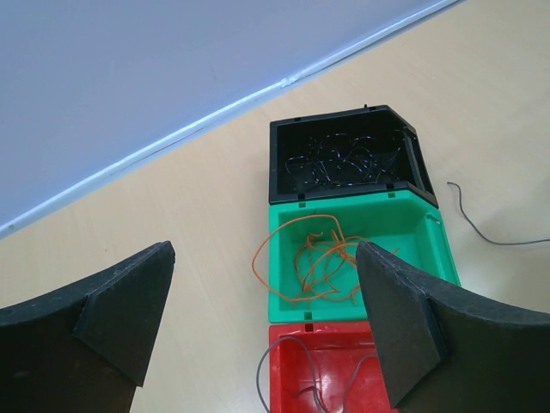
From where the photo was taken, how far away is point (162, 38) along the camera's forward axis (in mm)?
436

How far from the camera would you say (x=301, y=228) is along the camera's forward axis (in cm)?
36.2

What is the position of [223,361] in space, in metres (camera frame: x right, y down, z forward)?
(-0.057, 0.158, 0.351)

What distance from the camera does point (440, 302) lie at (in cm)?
8.0

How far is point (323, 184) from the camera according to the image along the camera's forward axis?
1.385 feet

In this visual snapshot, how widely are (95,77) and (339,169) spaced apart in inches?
13.26

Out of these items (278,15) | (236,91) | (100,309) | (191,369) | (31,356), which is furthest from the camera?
(236,91)

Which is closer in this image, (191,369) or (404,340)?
(404,340)

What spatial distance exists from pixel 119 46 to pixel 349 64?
1.141 feet

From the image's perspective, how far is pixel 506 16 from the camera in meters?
0.543

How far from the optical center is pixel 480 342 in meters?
0.061

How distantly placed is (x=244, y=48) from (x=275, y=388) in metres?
0.452

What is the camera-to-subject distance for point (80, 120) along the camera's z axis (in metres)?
0.462

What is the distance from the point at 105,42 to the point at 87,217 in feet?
0.781

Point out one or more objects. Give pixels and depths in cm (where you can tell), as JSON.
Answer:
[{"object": "black bin", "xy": [275, 163], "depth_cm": 37.3}, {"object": "red bin", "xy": [296, 383], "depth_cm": 31.4}, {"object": "loose dark wire", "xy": [499, 243]}, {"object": "green bin", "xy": [430, 249], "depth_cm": 33.3}]

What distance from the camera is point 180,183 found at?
48.6cm

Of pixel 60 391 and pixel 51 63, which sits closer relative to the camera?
pixel 60 391

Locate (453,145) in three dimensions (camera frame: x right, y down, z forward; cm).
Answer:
(22.9, -8.5, 43.6)
